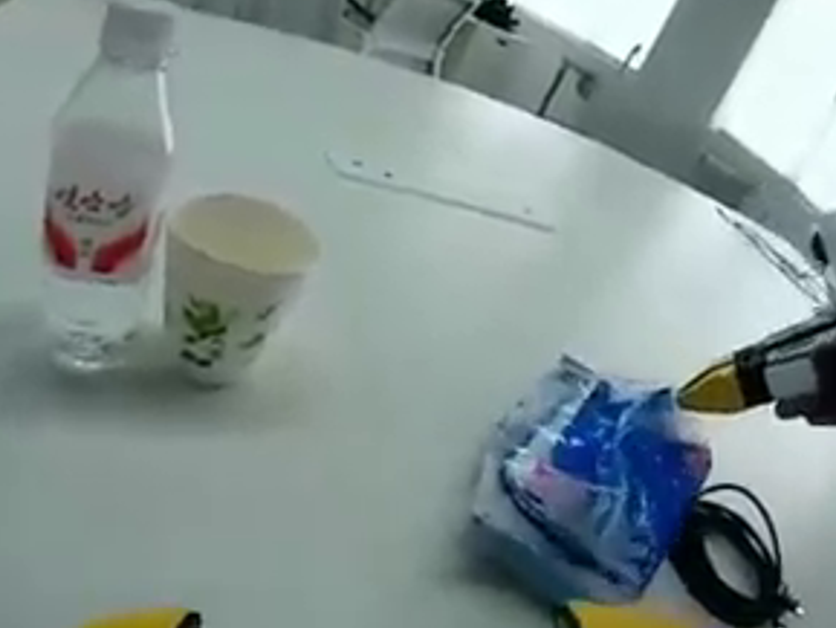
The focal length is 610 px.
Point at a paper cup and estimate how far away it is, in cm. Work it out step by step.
Pixel: (224, 235)
Opposite edges: (241, 195), (241, 374)
Span in pixels = 374 - 195 = 179 px
Physical span: about 9.1 cm
Distance from the camera = focal length * physical span / span in pixels = 610 * 9.1 / 179 = 31.0 cm
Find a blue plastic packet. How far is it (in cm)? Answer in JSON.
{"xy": [597, 470], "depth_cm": 31.4}
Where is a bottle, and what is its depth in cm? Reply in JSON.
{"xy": [114, 137], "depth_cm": 20.8}
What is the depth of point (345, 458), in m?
0.31
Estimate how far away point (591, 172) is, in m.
1.07
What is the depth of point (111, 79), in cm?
20.0
